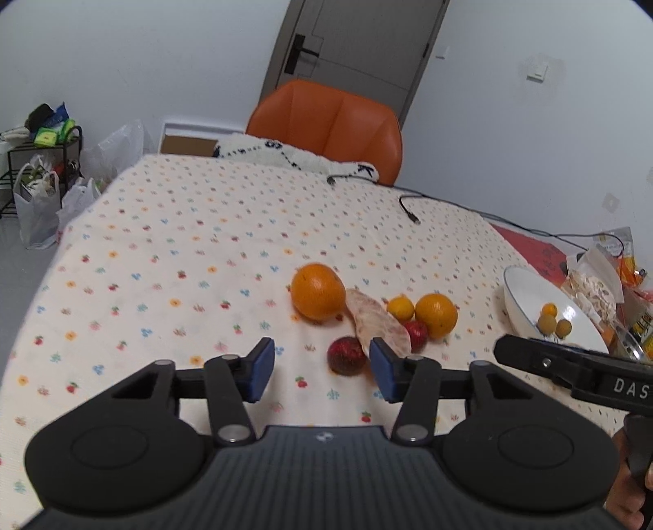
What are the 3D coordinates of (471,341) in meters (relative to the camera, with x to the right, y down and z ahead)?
(0.142, 0.067, 0.263)

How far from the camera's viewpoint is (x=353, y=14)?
1.19 meters

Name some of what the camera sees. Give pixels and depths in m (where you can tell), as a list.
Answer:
- peeled citrus segment [378,322]: 0.207 m
- dark red fruit [346,356]: 0.187 m
- white fluffy cushion [294,157]: 0.802 m
- orange chair [327,122]: 0.873 m
- rack [67,144]

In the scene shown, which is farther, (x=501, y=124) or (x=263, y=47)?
(x=263, y=47)

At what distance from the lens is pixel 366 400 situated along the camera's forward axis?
7.14 inches

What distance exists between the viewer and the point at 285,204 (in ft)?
1.24

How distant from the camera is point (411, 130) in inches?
63.89

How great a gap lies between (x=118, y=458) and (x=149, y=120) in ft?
5.73

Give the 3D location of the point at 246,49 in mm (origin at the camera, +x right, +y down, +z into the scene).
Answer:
(-399, -1147, 1210)

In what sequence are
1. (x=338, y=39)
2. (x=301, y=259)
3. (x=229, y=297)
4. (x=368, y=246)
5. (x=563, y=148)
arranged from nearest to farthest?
(x=229, y=297) < (x=301, y=259) < (x=368, y=246) < (x=563, y=148) < (x=338, y=39)

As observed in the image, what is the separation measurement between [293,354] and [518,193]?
3.857 feet

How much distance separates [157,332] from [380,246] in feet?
0.87

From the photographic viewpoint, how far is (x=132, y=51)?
99.8cm

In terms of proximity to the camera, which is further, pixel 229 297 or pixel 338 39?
pixel 338 39

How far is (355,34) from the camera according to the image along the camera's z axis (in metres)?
1.27

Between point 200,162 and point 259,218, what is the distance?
18.2 cm

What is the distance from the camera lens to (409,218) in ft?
1.56

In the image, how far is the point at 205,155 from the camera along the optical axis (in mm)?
1411
